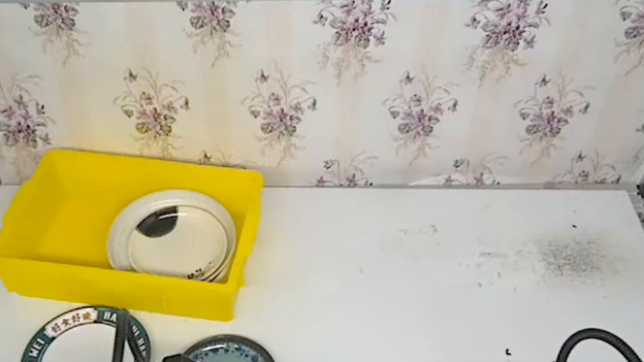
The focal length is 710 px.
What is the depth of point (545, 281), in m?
1.120
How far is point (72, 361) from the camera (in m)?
1.008
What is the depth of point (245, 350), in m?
1.016
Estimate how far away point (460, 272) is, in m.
1.131
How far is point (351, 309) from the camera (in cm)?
108.7
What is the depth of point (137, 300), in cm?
106.0
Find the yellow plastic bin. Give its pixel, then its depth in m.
(149, 235), 1.109 m
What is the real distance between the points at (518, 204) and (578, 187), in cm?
13.2
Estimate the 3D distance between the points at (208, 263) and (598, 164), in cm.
72.9
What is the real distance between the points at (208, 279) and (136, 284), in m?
0.109
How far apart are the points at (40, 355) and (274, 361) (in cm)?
33.4
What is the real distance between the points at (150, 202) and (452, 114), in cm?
52.4
